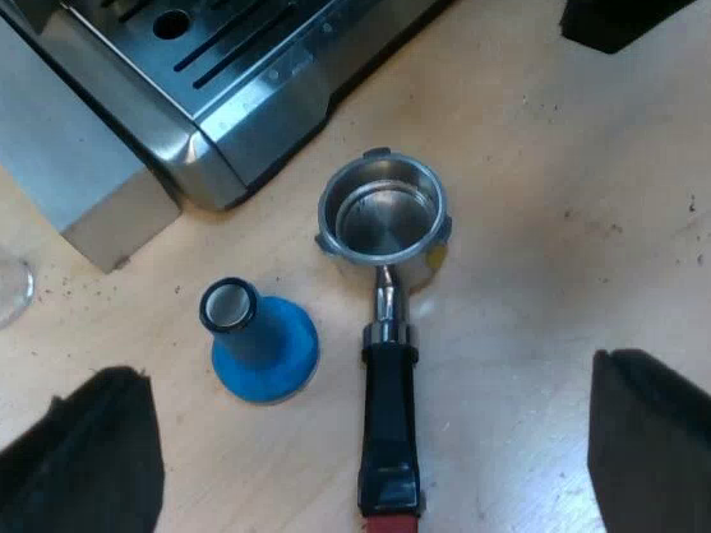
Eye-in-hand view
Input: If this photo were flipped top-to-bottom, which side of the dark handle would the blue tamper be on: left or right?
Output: left
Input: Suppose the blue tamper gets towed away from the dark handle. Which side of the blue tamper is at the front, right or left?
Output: left
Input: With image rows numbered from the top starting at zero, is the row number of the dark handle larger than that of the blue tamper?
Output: yes
